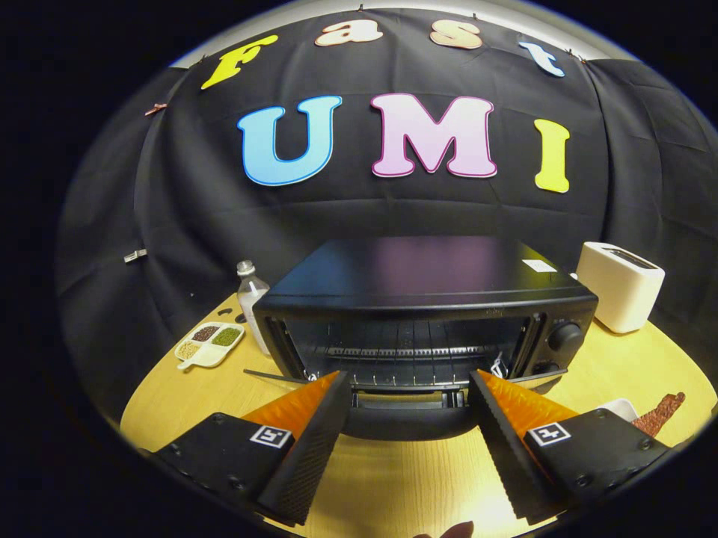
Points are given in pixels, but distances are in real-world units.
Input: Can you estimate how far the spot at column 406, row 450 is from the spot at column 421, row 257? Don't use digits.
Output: Twenty-five centimetres.
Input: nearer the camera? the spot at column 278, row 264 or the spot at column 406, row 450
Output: The spot at column 406, row 450.
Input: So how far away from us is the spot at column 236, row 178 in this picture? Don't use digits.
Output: Sixty-eight centimetres.
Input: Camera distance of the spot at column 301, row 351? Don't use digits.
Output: Twenty-four centimetres.
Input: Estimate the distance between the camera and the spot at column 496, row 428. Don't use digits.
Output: Seven centimetres.
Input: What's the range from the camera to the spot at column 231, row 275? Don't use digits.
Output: Seventy-nine centimetres.
